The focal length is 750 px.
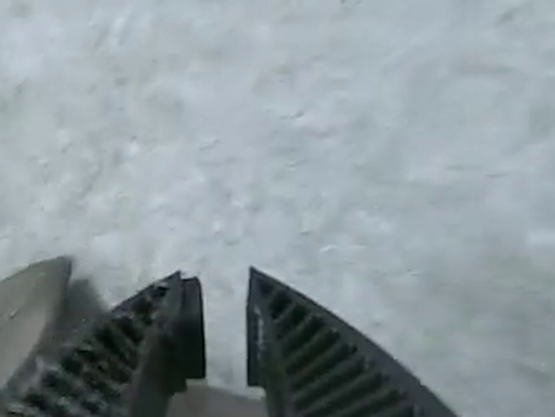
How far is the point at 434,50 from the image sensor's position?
0.262m

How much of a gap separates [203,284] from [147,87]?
0.080m

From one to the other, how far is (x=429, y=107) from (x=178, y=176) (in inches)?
3.48

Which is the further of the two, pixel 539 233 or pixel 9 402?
pixel 539 233

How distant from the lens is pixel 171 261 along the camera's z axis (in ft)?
0.812

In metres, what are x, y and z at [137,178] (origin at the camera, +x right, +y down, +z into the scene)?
(-0.049, -0.010, 0.261)

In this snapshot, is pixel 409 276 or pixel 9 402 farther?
pixel 409 276

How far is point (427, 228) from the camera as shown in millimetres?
238

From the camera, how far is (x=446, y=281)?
0.231m

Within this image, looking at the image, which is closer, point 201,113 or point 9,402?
point 9,402

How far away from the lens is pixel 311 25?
27.4cm

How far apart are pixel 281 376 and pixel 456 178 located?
0.153m

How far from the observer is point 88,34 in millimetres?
290

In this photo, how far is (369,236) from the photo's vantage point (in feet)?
0.788

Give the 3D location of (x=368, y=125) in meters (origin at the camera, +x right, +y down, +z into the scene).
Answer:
(0.031, -0.028, 0.255)

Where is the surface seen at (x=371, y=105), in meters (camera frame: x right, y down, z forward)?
(0.032, -0.035, 0.258)

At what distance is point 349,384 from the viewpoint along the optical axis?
0.330ft

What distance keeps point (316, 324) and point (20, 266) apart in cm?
17.0

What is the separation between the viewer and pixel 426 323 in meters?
0.227

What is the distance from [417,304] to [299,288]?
36mm

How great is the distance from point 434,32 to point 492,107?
0.036 metres
